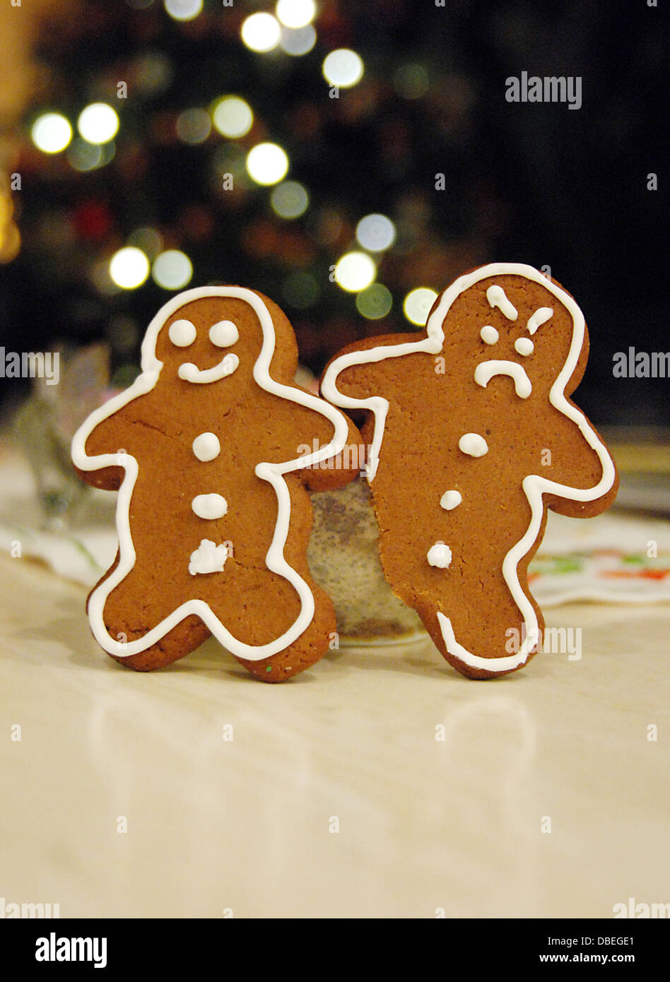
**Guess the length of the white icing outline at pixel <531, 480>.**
10.4 cm

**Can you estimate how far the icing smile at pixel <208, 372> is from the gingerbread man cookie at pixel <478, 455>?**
7.6 cm

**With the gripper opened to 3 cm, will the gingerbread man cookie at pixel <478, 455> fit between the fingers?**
No

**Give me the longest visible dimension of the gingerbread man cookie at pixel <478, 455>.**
11.1 cm

